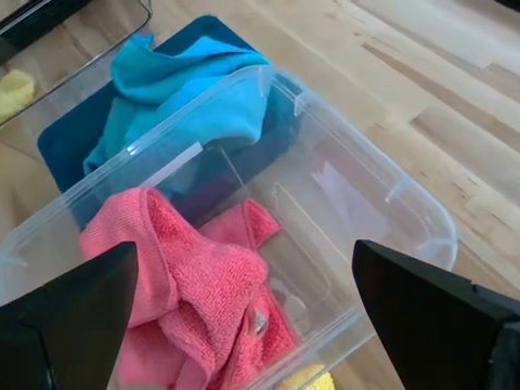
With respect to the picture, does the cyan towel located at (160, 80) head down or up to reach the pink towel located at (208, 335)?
Down

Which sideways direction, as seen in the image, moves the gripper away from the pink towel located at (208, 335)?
Right

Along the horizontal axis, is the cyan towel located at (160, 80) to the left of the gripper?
Yes

